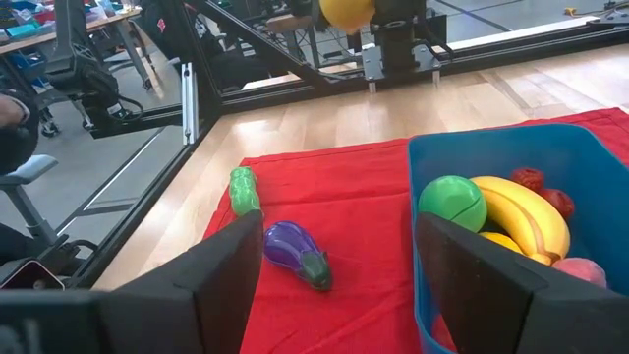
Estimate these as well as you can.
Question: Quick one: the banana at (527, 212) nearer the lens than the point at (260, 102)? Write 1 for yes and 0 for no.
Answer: 1

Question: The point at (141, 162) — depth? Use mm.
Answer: 2515 millimeters

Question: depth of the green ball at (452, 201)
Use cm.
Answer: 22.8 centimeters

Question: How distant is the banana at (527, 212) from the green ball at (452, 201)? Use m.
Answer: 0.051 meters

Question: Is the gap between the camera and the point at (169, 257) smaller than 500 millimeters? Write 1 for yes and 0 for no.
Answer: 1

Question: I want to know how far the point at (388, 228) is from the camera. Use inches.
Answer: 11.0 inches

